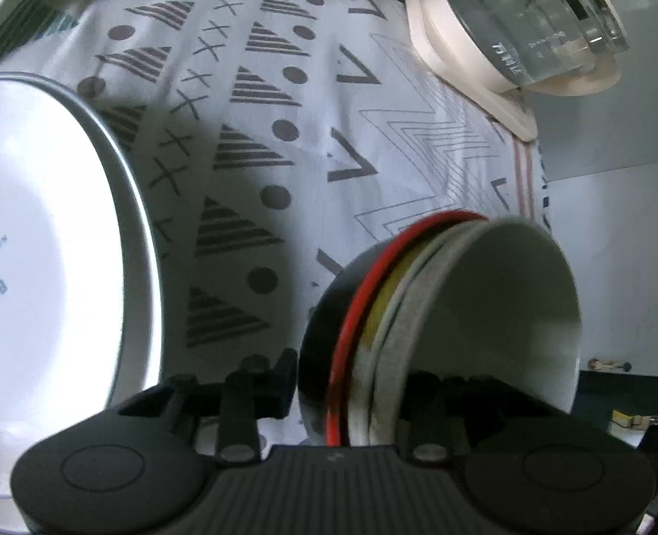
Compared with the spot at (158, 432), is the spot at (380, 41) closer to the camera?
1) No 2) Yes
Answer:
1
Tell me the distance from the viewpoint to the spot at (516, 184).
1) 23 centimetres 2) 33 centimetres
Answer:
2
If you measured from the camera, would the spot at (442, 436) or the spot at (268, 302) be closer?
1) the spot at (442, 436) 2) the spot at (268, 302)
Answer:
1
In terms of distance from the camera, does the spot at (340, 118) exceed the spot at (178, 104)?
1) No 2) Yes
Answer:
2
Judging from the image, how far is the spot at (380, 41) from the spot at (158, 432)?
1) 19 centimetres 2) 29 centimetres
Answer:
2
